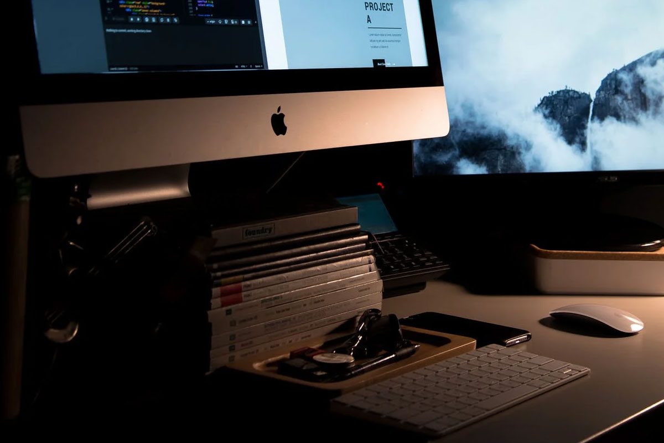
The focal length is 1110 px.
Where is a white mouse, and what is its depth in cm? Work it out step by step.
Pixel: (601, 316)
Edges: (549, 312), (643, 324)
Span in the image = √((643 - 549)² + (324 - 312)²) = 95 px
Real span ≈ 11.2 cm
Distance = focal length × real span / span in the image = 1110 × 11.2 / 95 = 130.9 cm
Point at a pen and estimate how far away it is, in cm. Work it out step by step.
Pixel: (379, 361)
Edges: (337, 378), (419, 346)
Span in the image = √((419 - 337)² + (378 - 346)²) = 88 px
Real span ≈ 8.9 cm
Distance = focal length × real span / span in the image = 1110 × 8.9 / 88 = 112.3 cm
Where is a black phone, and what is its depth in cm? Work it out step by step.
Pixel: (468, 328)
Edges: (400, 319), (529, 339)
Span in the image = √((529 - 400)² + (339 - 319)²) = 131 px
Real span ≈ 15.0 cm
Distance = focal length × real span / span in the image = 1110 × 15.0 / 131 = 127.1 cm
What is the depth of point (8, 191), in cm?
100.0
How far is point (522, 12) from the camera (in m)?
1.561
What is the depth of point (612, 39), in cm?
152.0
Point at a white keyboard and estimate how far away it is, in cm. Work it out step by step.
Pixel: (457, 390)
Edges: (334, 410), (587, 369)
Span in the image = √((587 - 334)² + (410 - 369)²) = 256 px
Real span ≈ 24.5 cm
Distance = focal length × real span / span in the image = 1110 × 24.5 / 256 = 106.2 cm
